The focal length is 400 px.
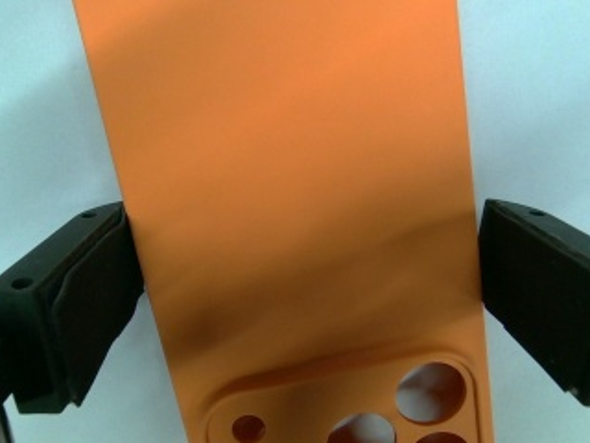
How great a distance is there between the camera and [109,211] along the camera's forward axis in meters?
0.08

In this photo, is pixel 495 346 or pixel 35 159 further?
pixel 495 346

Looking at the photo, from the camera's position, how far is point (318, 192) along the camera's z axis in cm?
7.9

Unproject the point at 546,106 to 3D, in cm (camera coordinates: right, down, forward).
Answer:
(6.1, -2.8, 9.9)

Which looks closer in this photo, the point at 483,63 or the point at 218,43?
the point at 218,43

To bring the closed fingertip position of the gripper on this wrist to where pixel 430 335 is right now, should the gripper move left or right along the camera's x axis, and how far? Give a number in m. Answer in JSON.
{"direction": "right", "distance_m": 0.025}

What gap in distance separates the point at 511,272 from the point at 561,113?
0.05m

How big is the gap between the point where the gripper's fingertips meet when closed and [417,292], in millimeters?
33

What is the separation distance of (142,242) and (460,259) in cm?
6.5

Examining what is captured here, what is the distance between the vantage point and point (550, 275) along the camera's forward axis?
7.2cm

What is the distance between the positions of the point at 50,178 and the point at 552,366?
0.11 metres

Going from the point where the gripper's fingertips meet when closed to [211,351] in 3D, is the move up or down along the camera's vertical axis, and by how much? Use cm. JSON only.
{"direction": "down", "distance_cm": 2.2}

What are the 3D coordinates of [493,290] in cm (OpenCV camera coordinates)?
(4.2, 1.5, 8.6)

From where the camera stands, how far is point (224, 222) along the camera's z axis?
0.08m

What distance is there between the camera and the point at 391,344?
9.3 cm

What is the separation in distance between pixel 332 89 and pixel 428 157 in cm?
2.3

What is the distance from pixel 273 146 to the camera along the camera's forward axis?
3.00 inches

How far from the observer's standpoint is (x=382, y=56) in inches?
2.93

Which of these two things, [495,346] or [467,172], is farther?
[495,346]

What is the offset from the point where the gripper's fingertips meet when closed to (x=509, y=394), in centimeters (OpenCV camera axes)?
(5.4, 4.2, 0.2)

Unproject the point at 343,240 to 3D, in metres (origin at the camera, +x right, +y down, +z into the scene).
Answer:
(0.010, 0.004, 0.081)

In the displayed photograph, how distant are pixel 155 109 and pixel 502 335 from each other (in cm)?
10.4

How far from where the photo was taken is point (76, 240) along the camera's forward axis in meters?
0.07

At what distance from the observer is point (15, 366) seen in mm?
60

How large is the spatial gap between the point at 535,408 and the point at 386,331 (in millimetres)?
62
